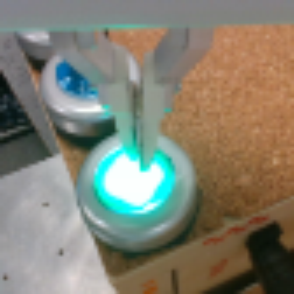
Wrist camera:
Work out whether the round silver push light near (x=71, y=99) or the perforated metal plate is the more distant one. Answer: The perforated metal plate
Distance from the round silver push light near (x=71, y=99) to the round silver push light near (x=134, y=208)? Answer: 8.1 cm
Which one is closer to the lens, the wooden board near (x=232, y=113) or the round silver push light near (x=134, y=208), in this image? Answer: The round silver push light
